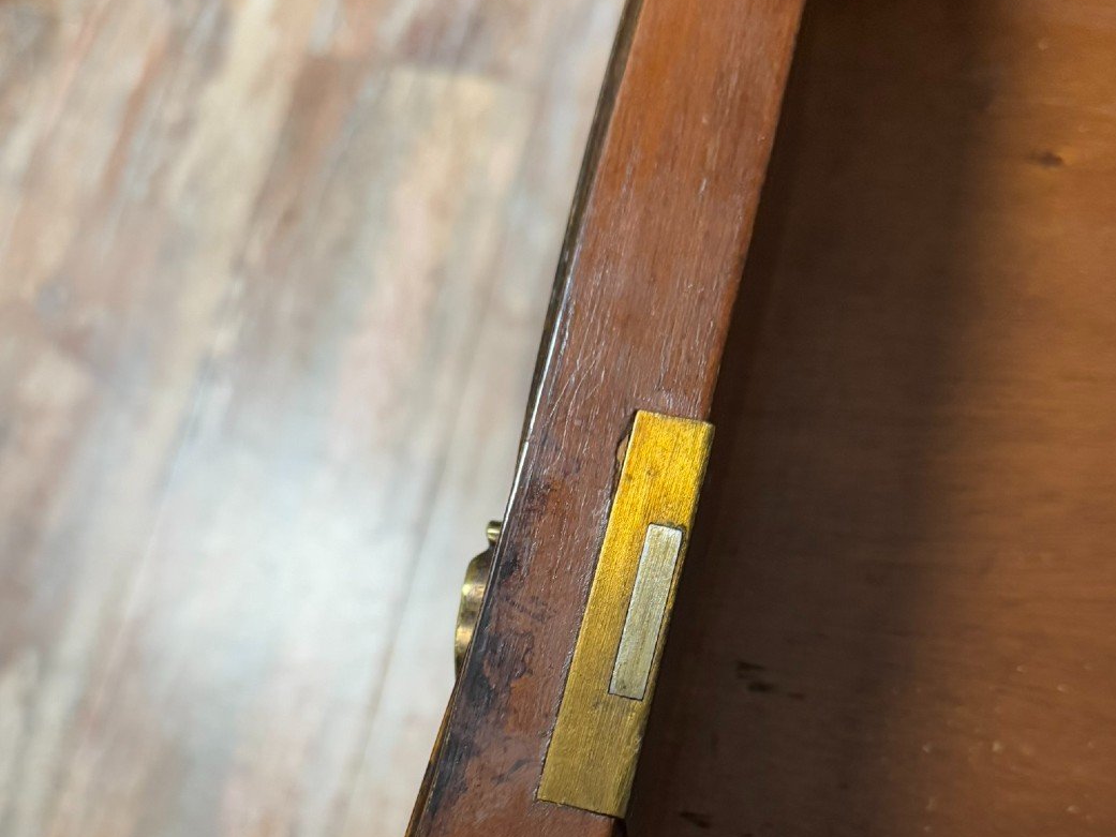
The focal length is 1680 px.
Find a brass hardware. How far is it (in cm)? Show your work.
Position in the image: (627, 615)
Edges: (581, 808), (674, 418)
Size in pixels = sqrt((674 - 581)^2 + (808 - 418)^2) = 401 px
Real size ≈ 6.2 cm
Depth = focal length * real size / size in pixels = 1680 * 6.2 / 401 = 26.0 cm
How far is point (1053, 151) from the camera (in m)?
0.327
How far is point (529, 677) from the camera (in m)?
0.259
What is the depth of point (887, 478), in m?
0.319
